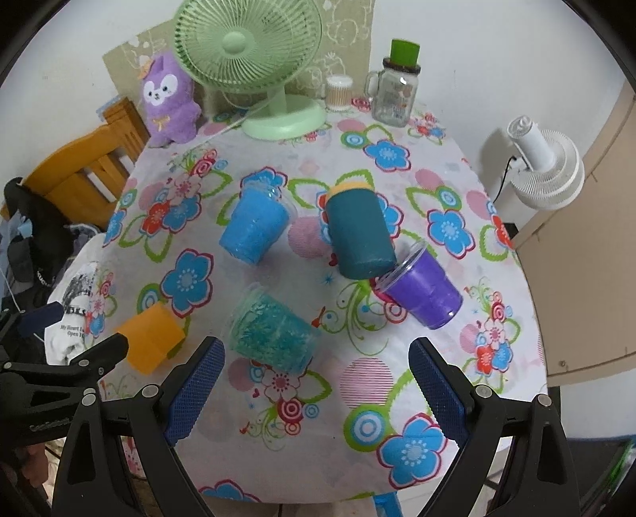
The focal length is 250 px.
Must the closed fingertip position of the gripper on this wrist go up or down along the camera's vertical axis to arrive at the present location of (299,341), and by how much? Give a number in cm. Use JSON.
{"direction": "down", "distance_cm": 2.4}

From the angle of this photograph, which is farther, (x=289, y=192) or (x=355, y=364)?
(x=289, y=192)

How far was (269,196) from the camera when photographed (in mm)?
257

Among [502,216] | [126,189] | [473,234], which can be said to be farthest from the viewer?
[502,216]

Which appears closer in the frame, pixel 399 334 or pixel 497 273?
pixel 399 334

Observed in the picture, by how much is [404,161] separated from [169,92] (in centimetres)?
47.2

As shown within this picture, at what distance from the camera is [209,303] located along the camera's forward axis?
278 millimetres

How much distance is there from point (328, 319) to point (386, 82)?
16.62 inches

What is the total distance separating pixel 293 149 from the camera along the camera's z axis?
38.4cm

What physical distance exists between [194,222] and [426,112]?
1.822 feet

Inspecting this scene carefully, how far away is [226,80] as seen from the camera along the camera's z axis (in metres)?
0.257

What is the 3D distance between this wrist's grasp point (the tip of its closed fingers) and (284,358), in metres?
0.089

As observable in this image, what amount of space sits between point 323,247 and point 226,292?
0.132m

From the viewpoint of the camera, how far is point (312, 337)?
0.214 meters

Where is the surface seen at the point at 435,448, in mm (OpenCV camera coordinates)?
(136, 199, 200)

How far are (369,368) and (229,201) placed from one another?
0.972 ft

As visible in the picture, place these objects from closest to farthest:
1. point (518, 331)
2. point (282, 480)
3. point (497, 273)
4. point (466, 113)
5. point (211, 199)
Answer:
1. point (282, 480)
2. point (518, 331)
3. point (497, 273)
4. point (211, 199)
5. point (466, 113)

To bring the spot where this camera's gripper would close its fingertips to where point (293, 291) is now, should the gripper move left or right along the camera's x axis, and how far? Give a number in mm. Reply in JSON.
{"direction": "left", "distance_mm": 28}

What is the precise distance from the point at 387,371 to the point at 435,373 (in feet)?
0.571

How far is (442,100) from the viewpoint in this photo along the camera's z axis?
0.464 meters

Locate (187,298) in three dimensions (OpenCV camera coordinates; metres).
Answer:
(-0.163, 0.033, 0.281)

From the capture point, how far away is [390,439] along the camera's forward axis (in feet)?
0.688

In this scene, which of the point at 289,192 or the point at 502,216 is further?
the point at 502,216

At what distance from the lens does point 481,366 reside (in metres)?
0.235

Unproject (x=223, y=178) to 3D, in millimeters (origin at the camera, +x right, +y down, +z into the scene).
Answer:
(-152, -153, 362)

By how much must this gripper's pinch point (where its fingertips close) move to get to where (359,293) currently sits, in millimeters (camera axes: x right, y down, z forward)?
(49, -12, 150)

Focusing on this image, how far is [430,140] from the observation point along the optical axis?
1.318 feet
